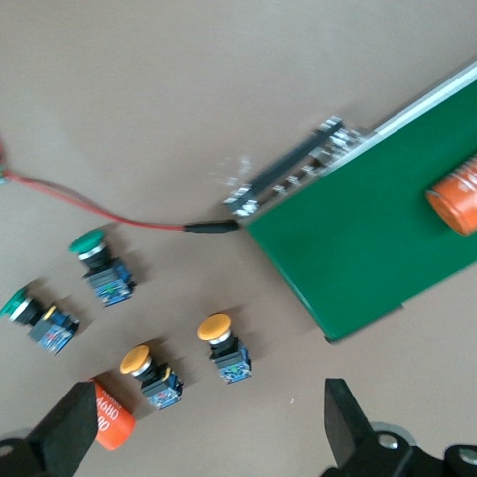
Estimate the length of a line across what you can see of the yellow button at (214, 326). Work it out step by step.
Real span: about 4.0 cm
Edges: (197, 335), (229, 319)
Apparent span = sqrt((229 - 197)^2 + (335 - 319)^2) = 36 px
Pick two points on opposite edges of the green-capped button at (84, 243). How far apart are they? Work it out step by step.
Real span: about 3.8 cm
Edges: (71, 253), (103, 231)
Apparent span = sqrt((103 - 71)^2 + (253 - 231)^2) = 39 px
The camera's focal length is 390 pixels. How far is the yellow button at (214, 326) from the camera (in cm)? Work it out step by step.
Depth = focal length * real span / apparent span = 390 * 4.0 / 36 = 43.3 cm
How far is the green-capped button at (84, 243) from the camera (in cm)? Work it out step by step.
Depth = focal length * real span / apparent span = 390 * 3.8 / 39 = 38.0 cm
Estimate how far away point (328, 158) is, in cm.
32.8
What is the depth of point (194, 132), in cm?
37.4
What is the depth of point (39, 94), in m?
0.36
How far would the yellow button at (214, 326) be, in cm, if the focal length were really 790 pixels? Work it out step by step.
Depth = focal length * real span / apparent span = 790 * 4.0 / 36 = 87.8 cm
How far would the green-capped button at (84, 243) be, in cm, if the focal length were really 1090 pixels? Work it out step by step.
Depth = focal length * real span / apparent span = 1090 * 3.8 / 39 = 106.2 cm
